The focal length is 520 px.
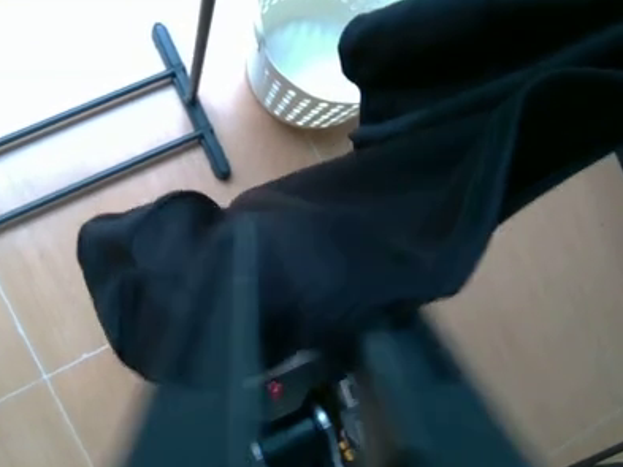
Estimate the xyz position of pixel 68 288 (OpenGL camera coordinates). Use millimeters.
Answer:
(-568, -129, -1144)

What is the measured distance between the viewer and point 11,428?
1.094 meters

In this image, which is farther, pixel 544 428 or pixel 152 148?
pixel 544 428

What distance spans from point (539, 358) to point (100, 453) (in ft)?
3.826

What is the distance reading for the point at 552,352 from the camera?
57.81 inches

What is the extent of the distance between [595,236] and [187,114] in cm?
115.7

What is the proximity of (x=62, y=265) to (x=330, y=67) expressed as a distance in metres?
0.815

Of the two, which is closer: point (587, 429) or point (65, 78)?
point (65, 78)

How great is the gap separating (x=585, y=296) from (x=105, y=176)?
1316 mm

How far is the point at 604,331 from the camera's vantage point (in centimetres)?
151.9

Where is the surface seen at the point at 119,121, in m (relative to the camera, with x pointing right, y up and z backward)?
(-0.461, 0.270, -1.199)

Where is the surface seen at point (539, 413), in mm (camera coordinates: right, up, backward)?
(613, -492, -1454)

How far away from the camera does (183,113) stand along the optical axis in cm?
124.2

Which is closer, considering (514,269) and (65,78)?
(65,78)

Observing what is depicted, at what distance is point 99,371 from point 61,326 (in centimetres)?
13.7

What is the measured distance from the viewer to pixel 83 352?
1147 mm

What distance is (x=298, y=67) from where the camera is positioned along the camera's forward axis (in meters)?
1.308

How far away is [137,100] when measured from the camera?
3.979 ft

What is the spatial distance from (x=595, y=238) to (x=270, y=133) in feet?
3.118

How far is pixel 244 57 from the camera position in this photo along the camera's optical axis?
1299mm

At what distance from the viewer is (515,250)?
145.0 cm
